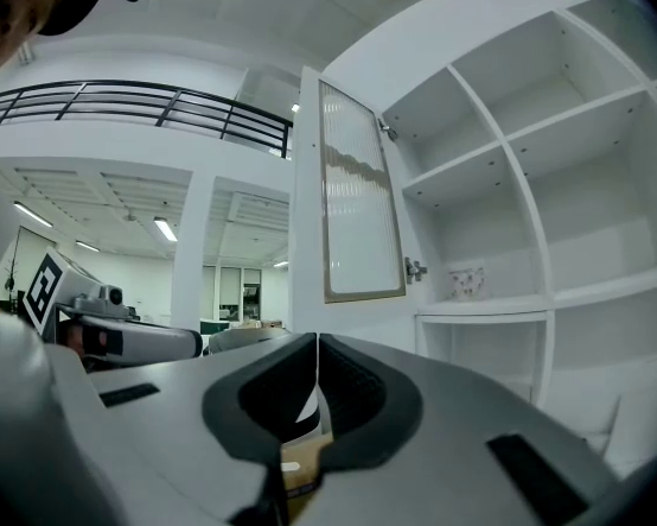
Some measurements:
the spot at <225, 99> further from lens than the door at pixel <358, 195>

Yes

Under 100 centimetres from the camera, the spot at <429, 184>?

Yes

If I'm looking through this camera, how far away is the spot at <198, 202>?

126.5 centimetres

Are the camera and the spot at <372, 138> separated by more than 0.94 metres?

No

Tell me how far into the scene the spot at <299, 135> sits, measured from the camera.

27.8 centimetres

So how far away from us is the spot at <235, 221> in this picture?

260.4 centimetres

